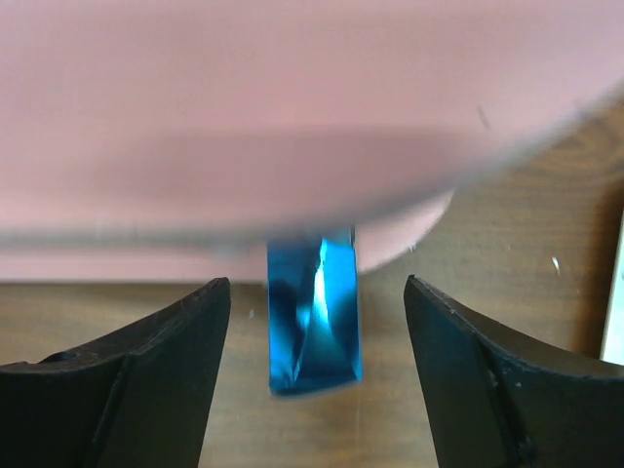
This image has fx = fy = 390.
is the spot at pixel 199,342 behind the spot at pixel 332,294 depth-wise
no
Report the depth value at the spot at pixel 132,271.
21.7 cm
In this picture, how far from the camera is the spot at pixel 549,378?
5.7 cm
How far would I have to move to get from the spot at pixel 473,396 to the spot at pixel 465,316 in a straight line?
2.2 cm
